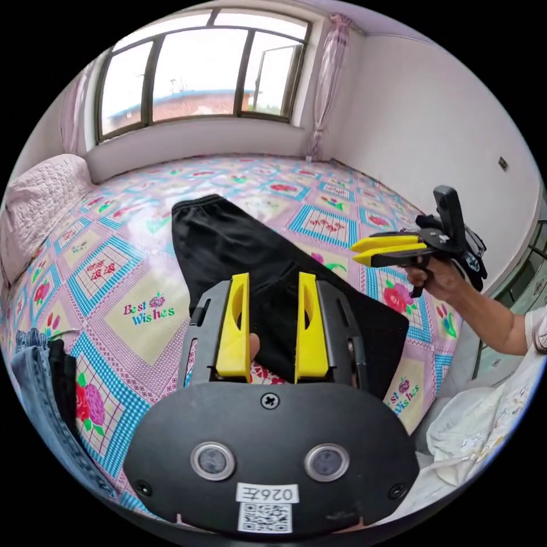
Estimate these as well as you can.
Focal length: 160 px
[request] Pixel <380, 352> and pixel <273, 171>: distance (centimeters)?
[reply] 96.6 centimetres
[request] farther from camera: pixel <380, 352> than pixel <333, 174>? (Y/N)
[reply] N
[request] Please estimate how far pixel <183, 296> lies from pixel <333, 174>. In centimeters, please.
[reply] 135.7 centimetres
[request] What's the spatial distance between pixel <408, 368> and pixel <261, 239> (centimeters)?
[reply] 37.8 centimetres
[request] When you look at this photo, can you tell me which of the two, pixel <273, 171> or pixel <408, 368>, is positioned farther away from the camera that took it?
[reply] Pixel <273, 171>
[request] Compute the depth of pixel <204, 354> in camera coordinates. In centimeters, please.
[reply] 6.7 centimetres
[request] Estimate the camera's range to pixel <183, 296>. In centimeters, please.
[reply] 24.7 centimetres
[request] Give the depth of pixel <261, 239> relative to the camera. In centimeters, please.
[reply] 32.6 centimetres
